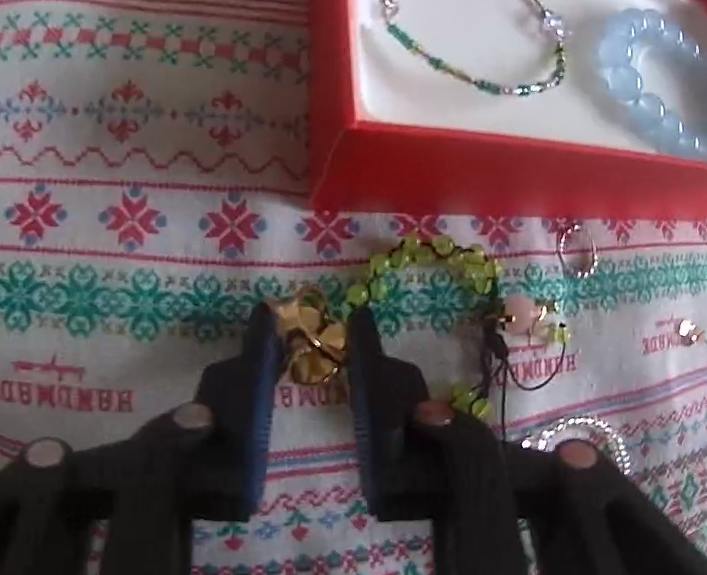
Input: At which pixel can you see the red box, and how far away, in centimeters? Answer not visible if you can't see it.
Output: (x=526, y=174), 11.3 cm
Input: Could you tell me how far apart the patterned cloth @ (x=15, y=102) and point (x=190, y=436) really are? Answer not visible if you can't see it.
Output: 11.1 cm.
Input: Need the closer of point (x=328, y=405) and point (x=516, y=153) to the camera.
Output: Point (x=516, y=153).
